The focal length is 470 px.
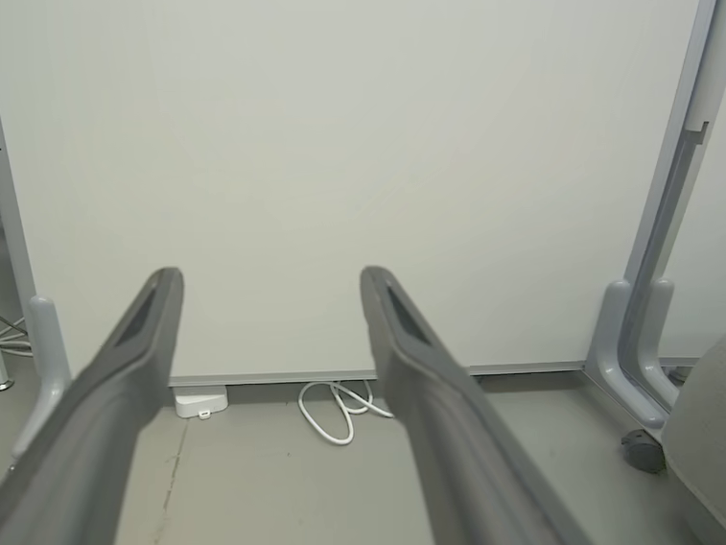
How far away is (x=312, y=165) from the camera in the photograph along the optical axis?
0.67 meters

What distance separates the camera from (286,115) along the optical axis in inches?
24.86

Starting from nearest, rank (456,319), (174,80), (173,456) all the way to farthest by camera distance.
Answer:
(174,80)
(173,456)
(456,319)

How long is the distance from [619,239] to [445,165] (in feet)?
1.07

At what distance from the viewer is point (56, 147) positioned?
586mm

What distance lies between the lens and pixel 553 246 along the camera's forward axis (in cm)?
80.3

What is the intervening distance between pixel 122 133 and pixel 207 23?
18.9 centimetres

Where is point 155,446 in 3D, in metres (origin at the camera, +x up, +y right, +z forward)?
(-0.288, -0.338, 0.742)

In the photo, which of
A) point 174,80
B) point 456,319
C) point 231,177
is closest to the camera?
point 174,80

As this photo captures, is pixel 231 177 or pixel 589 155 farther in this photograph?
pixel 589 155

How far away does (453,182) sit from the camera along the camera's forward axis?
0.72 metres

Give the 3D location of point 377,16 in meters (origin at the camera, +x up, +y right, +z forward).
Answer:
(0.333, 0.020, 0.601)

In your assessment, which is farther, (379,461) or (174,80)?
(379,461)

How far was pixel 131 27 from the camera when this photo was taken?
544 millimetres

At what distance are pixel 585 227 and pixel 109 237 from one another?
0.74m

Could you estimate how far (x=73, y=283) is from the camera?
2.222ft

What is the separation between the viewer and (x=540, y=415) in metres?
0.90

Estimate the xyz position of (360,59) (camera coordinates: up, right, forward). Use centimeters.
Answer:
(28.5, -0.2, 62.0)

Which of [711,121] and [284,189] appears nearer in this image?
[284,189]

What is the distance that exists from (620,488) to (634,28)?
0.66 meters

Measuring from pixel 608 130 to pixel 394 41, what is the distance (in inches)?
13.65

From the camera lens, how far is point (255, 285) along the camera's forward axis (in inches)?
28.96

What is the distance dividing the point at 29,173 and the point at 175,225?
220mm
